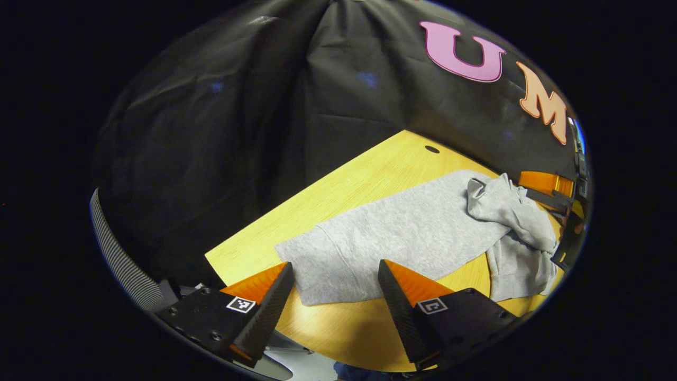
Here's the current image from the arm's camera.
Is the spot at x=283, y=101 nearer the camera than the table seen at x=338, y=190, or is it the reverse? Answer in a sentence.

Between the spot at x=283, y=101 and the table seen at x=338, y=190, the one that comes first in depth is the table seen at x=338, y=190.

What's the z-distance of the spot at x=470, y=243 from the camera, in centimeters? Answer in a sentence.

Relative to the camera, the spot at x=470, y=243 sits at a depth of 19.2 cm.

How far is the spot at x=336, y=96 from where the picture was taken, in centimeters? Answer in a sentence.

Along the camera's viewing axis, the spot at x=336, y=96 is 51.9 cm out.

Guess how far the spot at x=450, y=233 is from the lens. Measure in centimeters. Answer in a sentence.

From where the picture was taken, the spot at x=450, y=233 is about 21.1 cm away.

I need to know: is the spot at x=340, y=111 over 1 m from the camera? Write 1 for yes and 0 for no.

0

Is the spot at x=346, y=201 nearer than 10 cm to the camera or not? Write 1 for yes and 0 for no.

0

